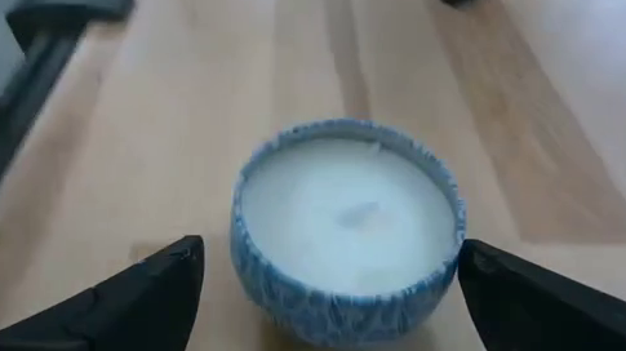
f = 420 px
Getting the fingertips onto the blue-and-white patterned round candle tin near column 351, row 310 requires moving 0.1 inches to the right, 0.1 inches down and 0.8 inches back.
